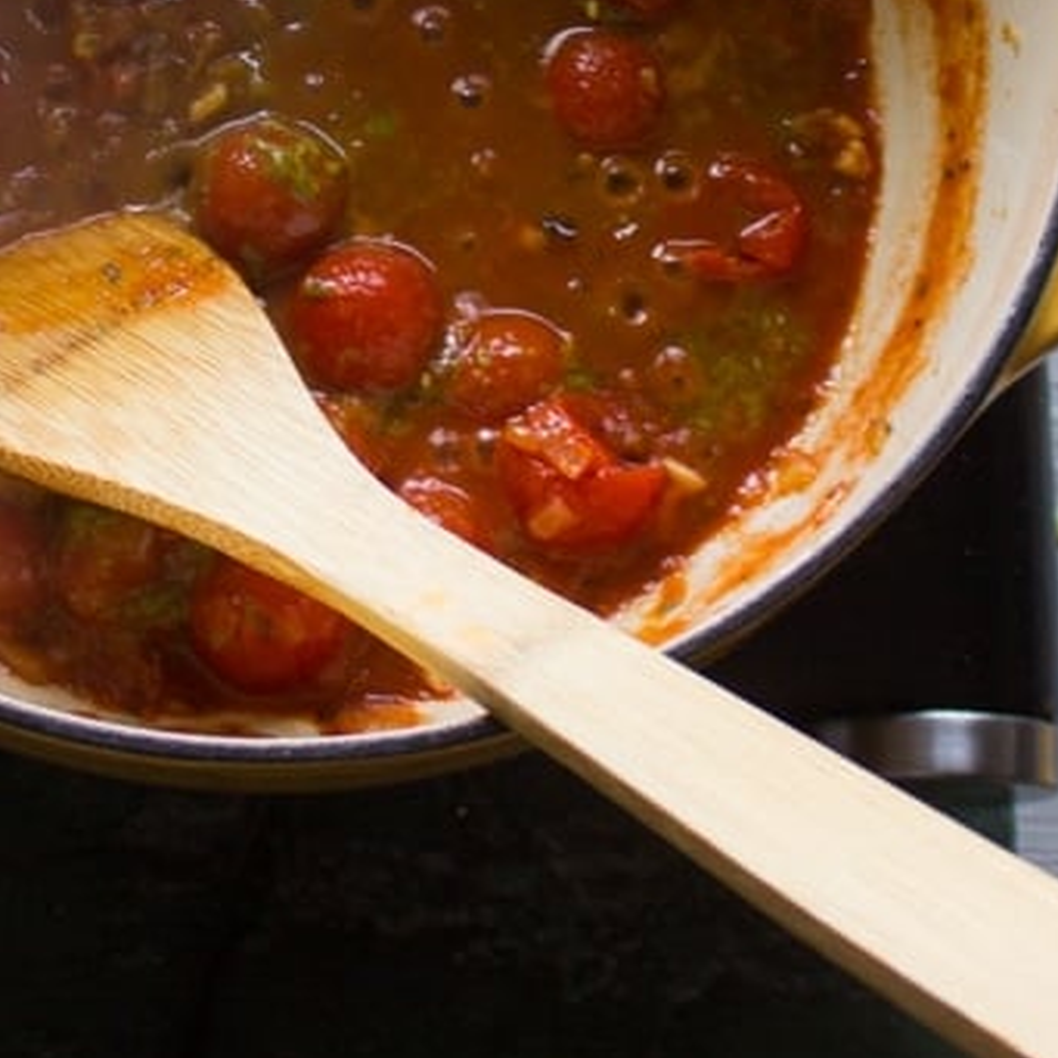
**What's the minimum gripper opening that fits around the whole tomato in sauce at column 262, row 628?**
around 2.6 centimetres

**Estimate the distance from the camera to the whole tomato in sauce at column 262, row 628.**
around 66.6 centimetres

